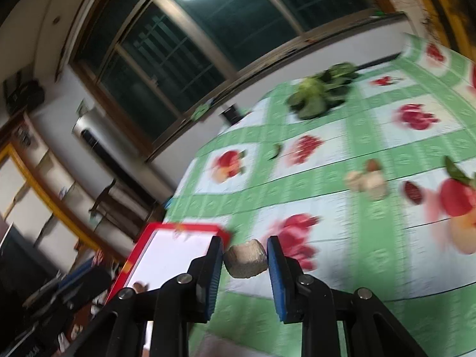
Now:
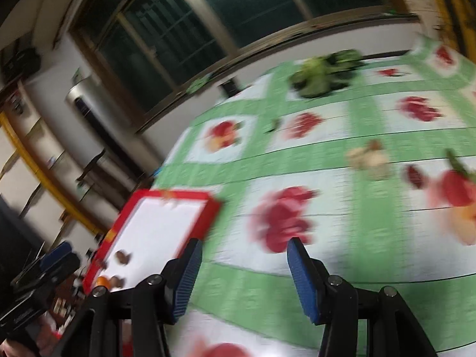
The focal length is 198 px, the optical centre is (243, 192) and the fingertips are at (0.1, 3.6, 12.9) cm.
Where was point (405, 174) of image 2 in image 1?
[403, 190]
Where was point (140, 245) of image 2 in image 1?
[156, 277]
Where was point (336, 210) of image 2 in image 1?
[338, 234]
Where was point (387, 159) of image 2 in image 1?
[385, 177]
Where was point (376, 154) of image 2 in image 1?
[374, 174]
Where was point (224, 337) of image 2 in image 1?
out of view
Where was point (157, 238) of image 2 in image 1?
[173, 269]
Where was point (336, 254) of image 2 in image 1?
[338, 278]
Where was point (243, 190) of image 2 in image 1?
[250, 220]
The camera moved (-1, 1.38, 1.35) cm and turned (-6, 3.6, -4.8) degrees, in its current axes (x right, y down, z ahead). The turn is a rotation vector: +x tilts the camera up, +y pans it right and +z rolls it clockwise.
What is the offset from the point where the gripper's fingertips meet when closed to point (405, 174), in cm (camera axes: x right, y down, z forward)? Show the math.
Same point in image 1: (403, 190)
Lens distortion: too large to triangulate
Depth ≈ 15.2 cm
Right of the camera ≈ 16.7 cm
Down from the camera ≈ -1.9 cm
From the fingertips = (right, down, depth) - fingertips = (16.7, -1.9, 15.2) - (0.1, 3.6, 12.9) = (16.6, -5.5, 2.3) cm
Would the fingertips close on that exact spot? no
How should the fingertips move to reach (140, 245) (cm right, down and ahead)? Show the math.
Same point in image 1: (156, 277)
Lens distortion: too large to triangulate
Depth ≈ 30.4 cm
Right of the camera ≈ -18.1 cm
Down from the camera ≈ 9.3 cm
From the fingertips = (right, down, depth) - fingertips = (-18.1, 9.3, 30.4) - (0.1, 3.6, 12.9) = (-18.2, 5.7, 17.5) cm
Would the fingertips close on that exact spot? no
